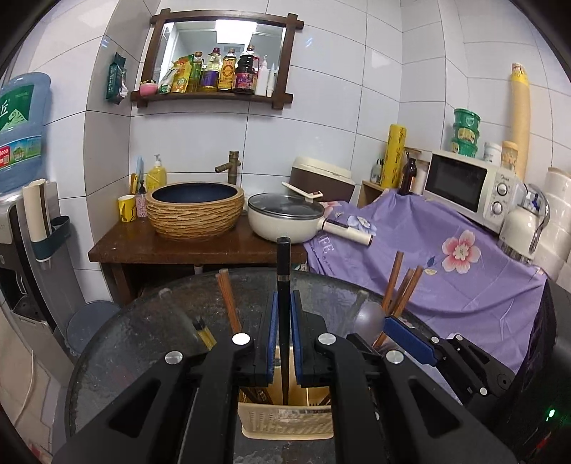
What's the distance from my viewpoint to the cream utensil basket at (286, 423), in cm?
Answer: 16.7
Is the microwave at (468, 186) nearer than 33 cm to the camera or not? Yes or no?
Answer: No.
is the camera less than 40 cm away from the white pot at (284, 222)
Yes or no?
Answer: No.
